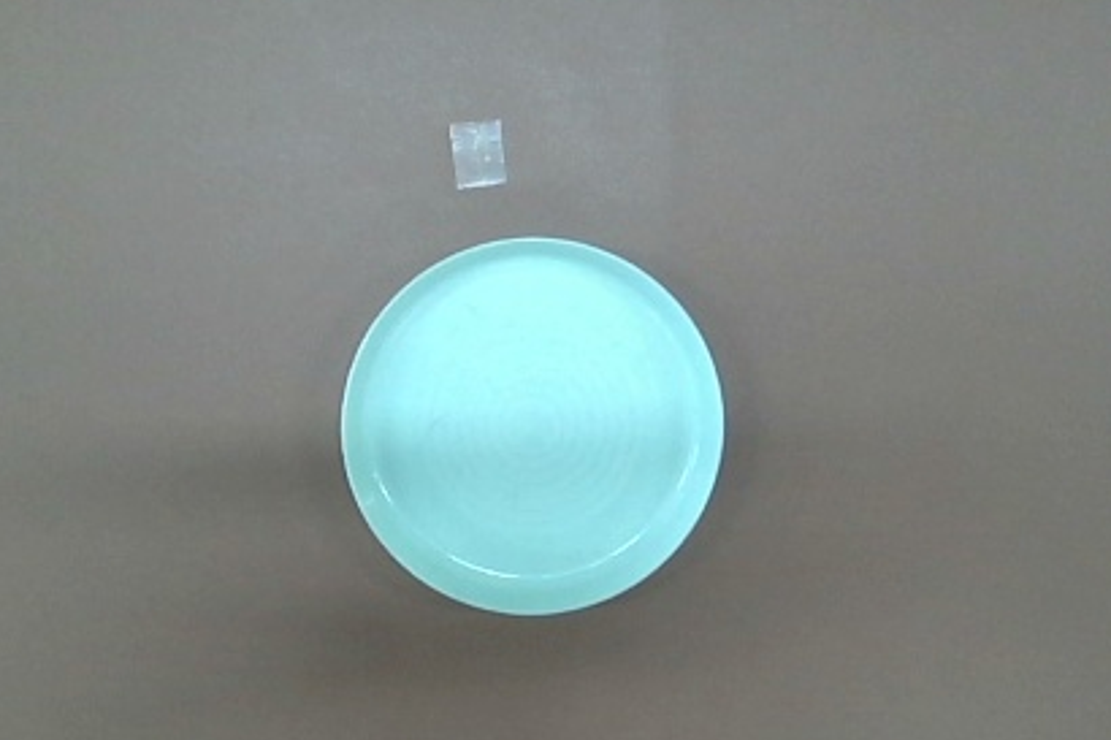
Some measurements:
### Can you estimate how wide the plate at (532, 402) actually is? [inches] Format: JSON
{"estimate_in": 7.3}

